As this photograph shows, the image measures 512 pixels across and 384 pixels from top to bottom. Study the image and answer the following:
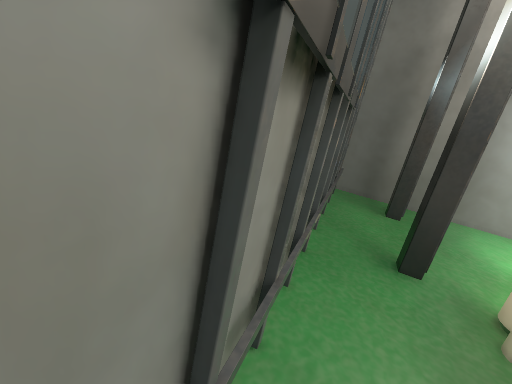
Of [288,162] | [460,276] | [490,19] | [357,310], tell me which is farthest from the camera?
[490,19]

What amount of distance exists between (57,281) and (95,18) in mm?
239

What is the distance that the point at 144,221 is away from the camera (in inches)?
13.53

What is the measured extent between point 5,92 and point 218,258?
0.404 metres

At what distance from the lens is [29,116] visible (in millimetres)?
193

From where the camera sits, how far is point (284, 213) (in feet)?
3.336

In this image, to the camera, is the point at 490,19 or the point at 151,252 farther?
the point at 490,19

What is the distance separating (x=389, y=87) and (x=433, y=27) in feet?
2.809

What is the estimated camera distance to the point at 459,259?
267.4 centimetres

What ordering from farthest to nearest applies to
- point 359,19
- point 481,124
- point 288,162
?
point 481,124
point 359,19
point 288,162

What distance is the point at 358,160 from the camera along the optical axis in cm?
423.0

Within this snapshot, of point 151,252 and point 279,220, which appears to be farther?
point 279,220

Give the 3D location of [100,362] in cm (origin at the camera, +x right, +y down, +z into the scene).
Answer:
(-20.4, 22.4, 34.6)

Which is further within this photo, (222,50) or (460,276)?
(460,276)

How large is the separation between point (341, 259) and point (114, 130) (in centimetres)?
219.4

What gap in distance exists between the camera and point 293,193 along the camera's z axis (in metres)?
0.985

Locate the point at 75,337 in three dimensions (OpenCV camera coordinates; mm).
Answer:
(-202, 163, 295)

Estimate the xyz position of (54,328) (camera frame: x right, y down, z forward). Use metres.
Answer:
(-0.204, 0.138, 0.266)

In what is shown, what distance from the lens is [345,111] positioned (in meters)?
1.825

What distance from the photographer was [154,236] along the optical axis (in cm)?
37.2

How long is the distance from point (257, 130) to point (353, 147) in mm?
4140

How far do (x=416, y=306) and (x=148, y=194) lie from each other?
2.043 m

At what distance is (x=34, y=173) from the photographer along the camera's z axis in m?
0.207
